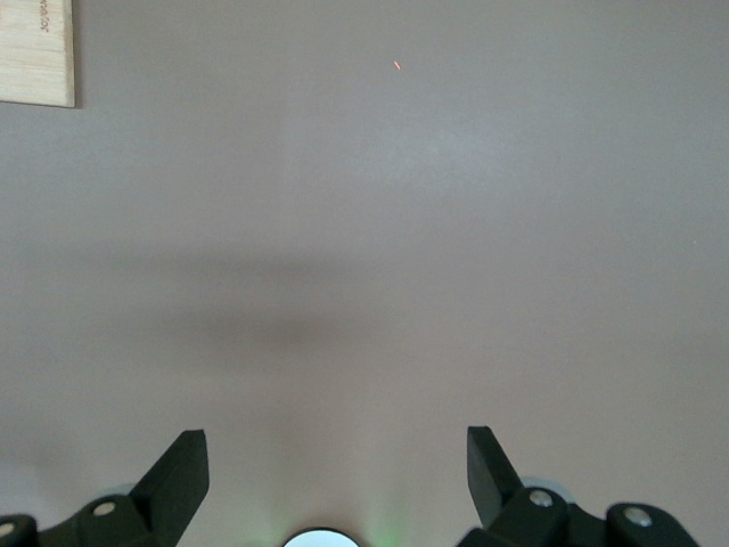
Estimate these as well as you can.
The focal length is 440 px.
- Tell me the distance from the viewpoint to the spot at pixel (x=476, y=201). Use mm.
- around 599 mm
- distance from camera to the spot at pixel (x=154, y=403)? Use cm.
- around 64.8 cm
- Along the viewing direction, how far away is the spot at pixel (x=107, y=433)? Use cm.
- around 65.7 cm
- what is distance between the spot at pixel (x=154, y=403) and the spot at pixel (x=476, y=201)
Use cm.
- around 55.0 cm
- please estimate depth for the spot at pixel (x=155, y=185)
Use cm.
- around 59.2 cm
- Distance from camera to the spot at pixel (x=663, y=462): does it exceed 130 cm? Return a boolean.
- false
